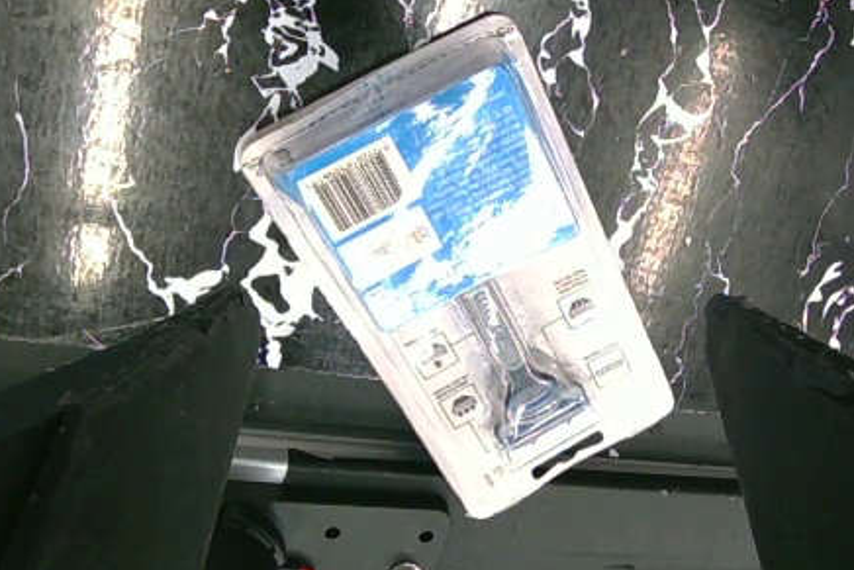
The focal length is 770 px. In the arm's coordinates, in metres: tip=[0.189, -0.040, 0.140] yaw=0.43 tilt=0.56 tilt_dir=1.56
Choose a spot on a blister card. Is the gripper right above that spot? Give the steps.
Blister card: at (429, 190)
Spot straight below the gripper: (401, 147)
Gap right in the picture ≈ 0.009 m
Gap up in the picture ≈ -0.016 m
Picture right, in the arm's axes = (cos(yaw), sin(yaw)) = (cos(0.43), sin(0.43)) = (0.909, 0.417)
Picture up, in the arm's axes = (-sin(yaw), cos(yaw)) = (-0.417, 0.909)
Move = gap right · picture right + gap up · picture up = 0.009 · (0.909, 0.417) + (-0.016) · (-0.417, 0.909) = (0.015, -0.011) m
Goal = tip + move = (0.189, -0.040) + (0.015, -0.011) = (0.204, -0.051) m
Distance to move = √(0.015² + (-0.011)²) = 0.019 m
Lined up (within 0.02 m)? 0.019 < 0.02, so yes
